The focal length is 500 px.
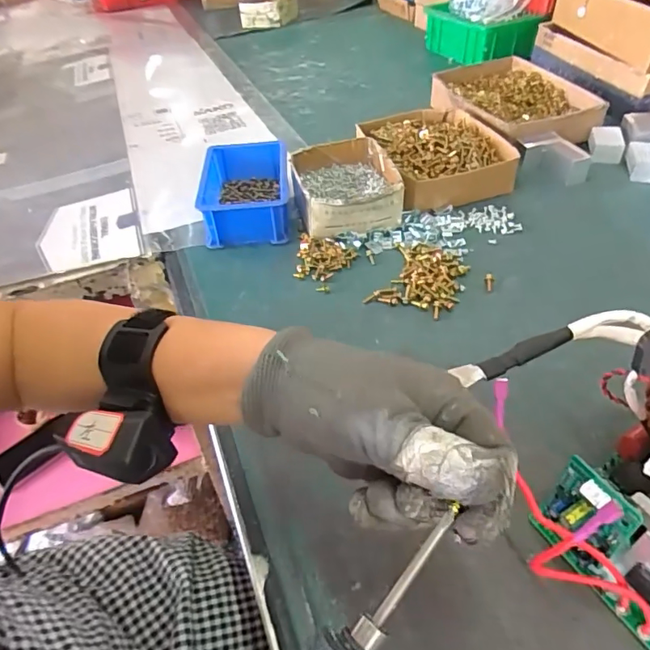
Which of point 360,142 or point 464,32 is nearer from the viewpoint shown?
point 360,142

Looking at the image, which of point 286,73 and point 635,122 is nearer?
point 635,122

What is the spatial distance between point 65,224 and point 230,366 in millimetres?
449

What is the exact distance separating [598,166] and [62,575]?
2.425ft

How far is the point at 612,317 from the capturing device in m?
0.30

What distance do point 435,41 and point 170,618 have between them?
3.212 ft

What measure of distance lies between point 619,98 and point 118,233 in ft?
2.26

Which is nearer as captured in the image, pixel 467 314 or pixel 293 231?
pixel 467 314

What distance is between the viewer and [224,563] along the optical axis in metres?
0.54

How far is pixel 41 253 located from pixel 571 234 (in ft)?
1.92

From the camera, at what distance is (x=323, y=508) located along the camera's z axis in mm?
341

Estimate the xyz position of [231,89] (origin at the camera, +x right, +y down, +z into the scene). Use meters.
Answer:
(-0.170, -0.428, 0.885)

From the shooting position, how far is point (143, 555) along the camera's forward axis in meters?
0.50

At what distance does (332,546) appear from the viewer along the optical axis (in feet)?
1.05

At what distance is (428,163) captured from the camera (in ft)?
1.92

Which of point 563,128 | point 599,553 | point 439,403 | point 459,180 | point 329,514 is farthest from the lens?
point 563,128

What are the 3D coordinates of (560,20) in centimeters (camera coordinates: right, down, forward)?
(38.6, -50.0, 81.6)

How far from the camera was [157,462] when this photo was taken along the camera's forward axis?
264 millimetres

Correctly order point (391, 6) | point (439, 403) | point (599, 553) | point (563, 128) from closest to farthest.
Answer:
point (439, 403), point (599, 553), point (563, 128), point (391, 6)

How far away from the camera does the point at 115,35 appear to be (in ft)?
3.85

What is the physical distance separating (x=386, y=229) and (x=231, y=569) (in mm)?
398

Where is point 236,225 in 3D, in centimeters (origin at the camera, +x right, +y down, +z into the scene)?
(-9.4, -10.6, 52.5)

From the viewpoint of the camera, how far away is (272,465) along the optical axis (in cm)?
36.7
